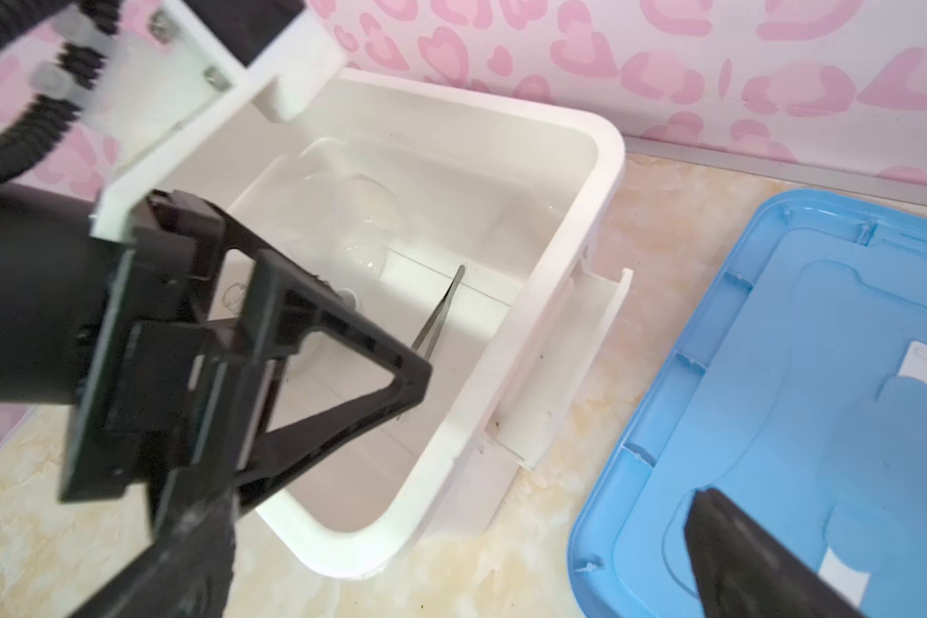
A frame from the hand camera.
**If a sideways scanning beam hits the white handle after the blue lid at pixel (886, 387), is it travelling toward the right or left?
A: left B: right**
A

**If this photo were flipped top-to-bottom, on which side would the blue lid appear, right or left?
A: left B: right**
B

